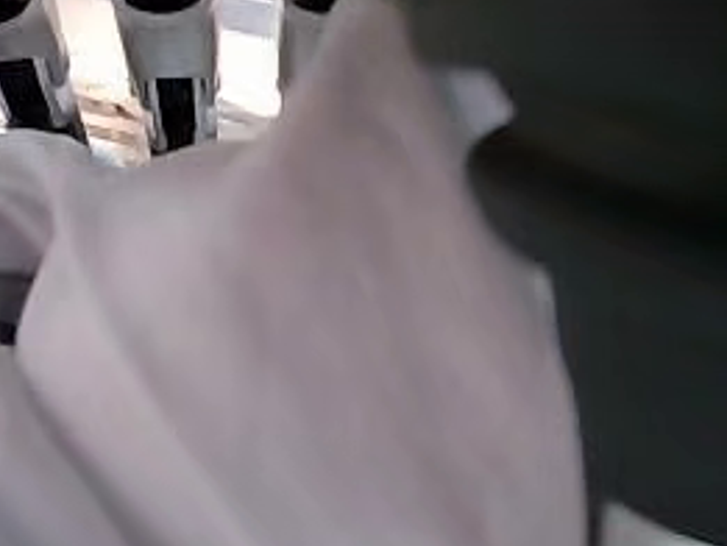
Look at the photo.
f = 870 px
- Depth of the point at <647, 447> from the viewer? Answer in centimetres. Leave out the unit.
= 6.4
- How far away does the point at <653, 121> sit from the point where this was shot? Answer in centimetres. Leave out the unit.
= 5.7
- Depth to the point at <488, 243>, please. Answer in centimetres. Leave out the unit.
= 9.2
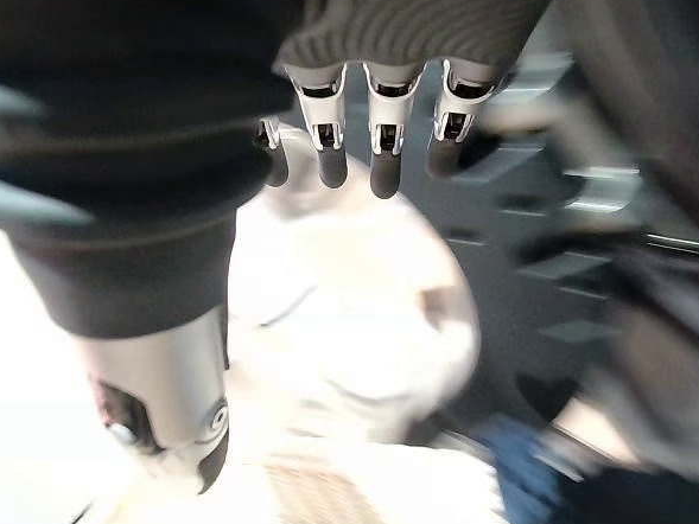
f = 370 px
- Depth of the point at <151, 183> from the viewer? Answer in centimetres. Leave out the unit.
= 5.3
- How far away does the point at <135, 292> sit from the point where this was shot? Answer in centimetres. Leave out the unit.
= 6.2
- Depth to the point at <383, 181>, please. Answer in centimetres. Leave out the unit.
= 17.2
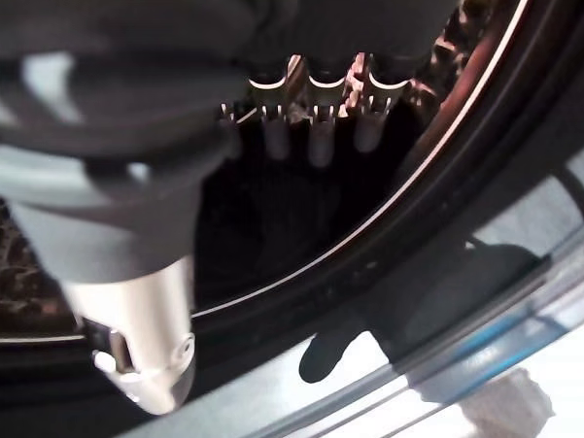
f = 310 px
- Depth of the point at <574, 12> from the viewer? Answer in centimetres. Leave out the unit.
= 13.2
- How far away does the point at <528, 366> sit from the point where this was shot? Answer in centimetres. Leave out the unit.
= 14.7
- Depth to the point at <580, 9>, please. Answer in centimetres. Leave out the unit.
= 13.1
